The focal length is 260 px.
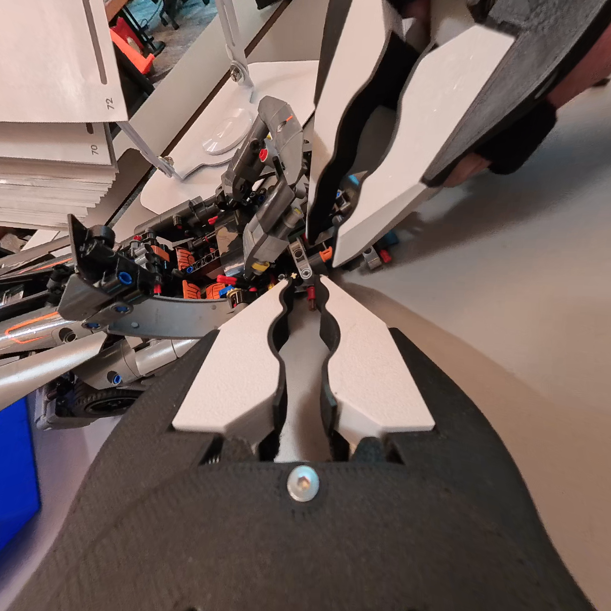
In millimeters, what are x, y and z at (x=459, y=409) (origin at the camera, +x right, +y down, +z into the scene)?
(40, 27, 67)

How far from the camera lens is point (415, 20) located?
10.1 cm

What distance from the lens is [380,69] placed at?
0.100 metres

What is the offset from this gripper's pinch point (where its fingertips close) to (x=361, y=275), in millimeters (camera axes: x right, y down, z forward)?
(37, -5, 19)

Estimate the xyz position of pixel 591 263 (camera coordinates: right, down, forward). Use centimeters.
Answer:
(14.2, -2.1, 12.8)

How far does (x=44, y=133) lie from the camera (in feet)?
0.358

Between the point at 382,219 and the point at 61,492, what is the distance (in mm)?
298

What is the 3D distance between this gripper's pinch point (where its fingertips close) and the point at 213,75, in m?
0.394

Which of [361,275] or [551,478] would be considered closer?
[551,478]

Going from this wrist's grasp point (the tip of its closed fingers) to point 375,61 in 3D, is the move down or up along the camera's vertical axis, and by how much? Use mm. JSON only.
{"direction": "up", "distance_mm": 79}

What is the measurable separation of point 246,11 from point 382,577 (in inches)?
24.38

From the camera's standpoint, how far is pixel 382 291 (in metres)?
0.162

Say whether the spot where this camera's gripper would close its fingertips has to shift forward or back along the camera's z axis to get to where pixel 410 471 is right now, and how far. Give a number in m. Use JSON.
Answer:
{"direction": "back", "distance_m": 0.101}

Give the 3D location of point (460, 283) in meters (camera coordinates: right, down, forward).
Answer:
(0.089, -0.013, 0.147)

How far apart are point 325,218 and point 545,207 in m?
0.124

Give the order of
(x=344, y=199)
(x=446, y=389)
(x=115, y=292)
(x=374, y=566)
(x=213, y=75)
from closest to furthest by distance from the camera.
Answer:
(x=374, y=566)
(x=446, y=389)
(x=115, y=292)
(x=344, y=199)
(x=213, y=75)

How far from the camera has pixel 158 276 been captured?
0.164 meters

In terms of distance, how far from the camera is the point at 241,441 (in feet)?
0.194

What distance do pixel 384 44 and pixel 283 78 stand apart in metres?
0.251

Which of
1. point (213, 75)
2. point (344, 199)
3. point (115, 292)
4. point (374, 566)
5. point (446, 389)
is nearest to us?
point (374, 566)

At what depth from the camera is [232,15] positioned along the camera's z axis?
0.241m

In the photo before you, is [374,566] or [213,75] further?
[213,75]

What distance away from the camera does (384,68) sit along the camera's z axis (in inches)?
3.96

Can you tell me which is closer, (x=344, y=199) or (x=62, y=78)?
(x=62, y=78)

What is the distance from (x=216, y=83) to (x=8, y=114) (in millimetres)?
338

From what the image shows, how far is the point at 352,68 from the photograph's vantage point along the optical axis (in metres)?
0.106

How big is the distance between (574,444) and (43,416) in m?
0.291
